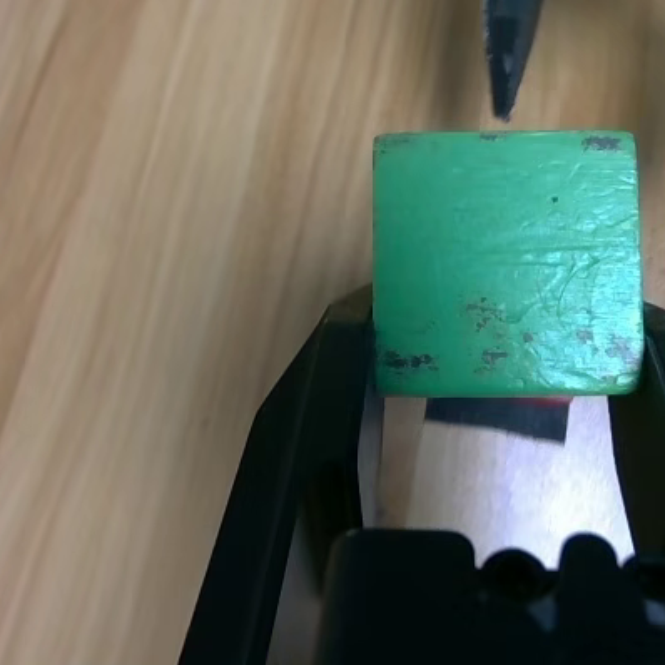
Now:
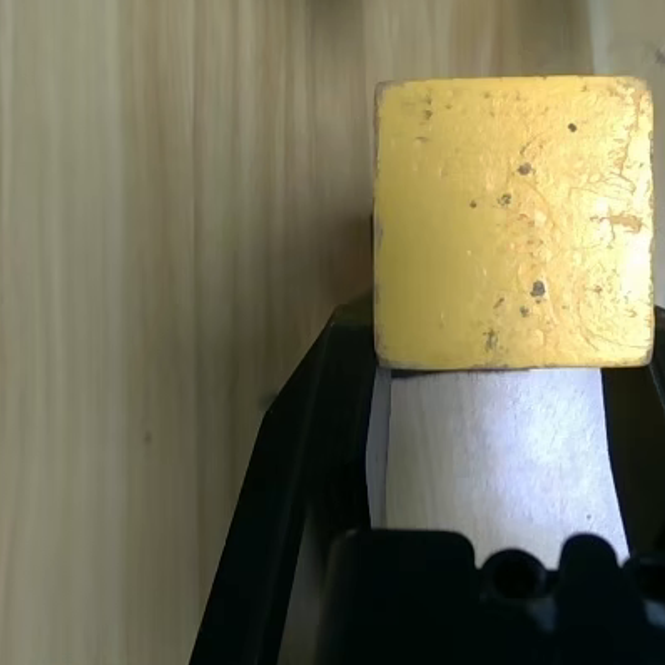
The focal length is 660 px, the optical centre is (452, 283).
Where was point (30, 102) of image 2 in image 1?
[184, 109]
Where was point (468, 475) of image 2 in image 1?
[486, 531]
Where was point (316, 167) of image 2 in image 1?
hidden
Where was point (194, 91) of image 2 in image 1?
[323, 128]
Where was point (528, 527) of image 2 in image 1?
hidden
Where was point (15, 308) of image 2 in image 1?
[124, 280]
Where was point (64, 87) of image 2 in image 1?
[215, 102]
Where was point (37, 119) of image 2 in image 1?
[186, 124]
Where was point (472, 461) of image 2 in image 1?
[491, 519]
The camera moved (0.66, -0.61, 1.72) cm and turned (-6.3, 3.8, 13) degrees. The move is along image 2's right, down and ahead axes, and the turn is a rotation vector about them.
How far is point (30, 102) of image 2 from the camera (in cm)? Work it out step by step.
In image 1: (184, 109)
Lens distortion: small
Corrected for the turn = (184, 109) rotated by (6.3, -3.8, -13) degrees = (79, 98)
Shift in x = 79 - 30 = 49 px
Pixels from centre = 79 - 452 = -373 px
Depth = (focal length * move right - pixels from centre * move ahead) / shift = (660 * 0.66 - (-373) * 1.72) / 49 = (435.6 - (-641.56)) / 49 = 1077.16 / 49 = 22.0 cm
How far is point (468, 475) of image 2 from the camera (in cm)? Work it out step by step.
In image 1: (486, 531)
Lens distortion: small
Corrected for the turn = (486, 531) rotated by (6.3, -3.8, -13) degrees = (487, 443)
Shift in y = 443 - 475 = -32 px
Pixels from centre = 443 - 283 = 160 px
Depth = (focal length * move down - pixels from centre * move ahead) / shift = (660 * (-0.61) - 160 * 1.72) / (-32) = (-402.6 - 275.2) / (-32) = -677.8 / (-32) = 21.2 cm
